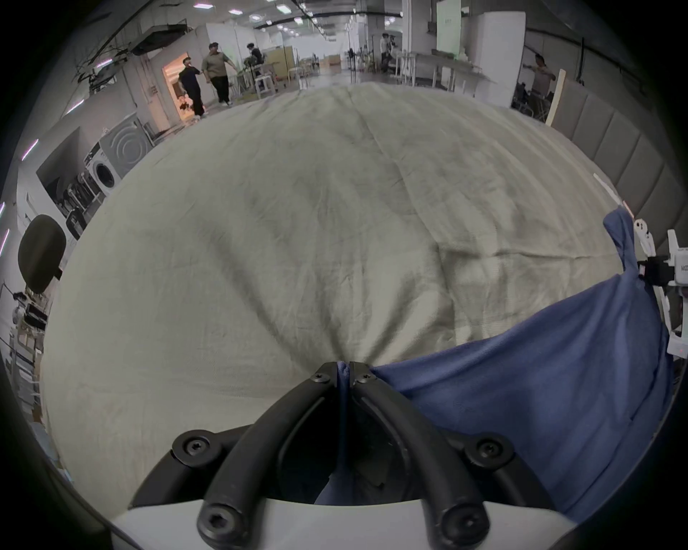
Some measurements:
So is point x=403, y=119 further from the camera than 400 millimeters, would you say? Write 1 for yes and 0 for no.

0

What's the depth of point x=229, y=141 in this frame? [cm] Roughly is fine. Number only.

30

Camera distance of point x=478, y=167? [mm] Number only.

173

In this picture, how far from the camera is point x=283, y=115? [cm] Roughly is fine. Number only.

34

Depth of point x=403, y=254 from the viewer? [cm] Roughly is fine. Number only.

12

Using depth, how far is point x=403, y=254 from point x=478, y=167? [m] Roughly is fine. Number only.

0.16

